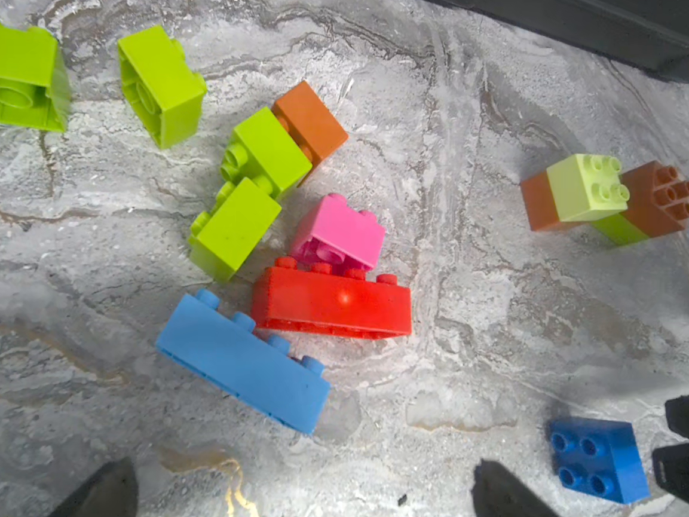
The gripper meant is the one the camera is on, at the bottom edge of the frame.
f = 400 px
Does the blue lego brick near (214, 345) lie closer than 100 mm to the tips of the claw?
Yes
